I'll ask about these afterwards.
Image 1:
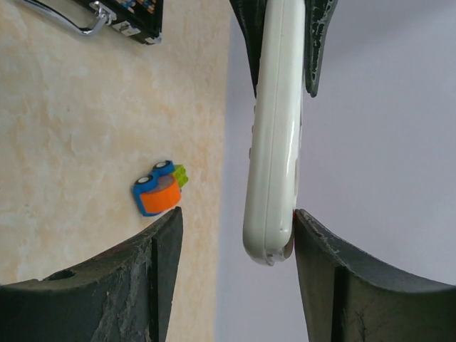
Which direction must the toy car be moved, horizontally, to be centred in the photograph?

right

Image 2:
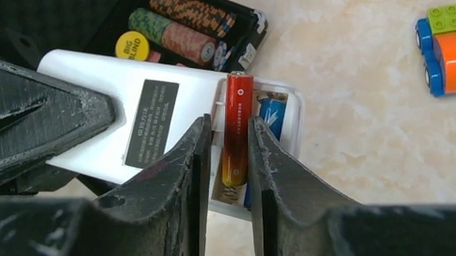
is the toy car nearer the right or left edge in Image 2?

right

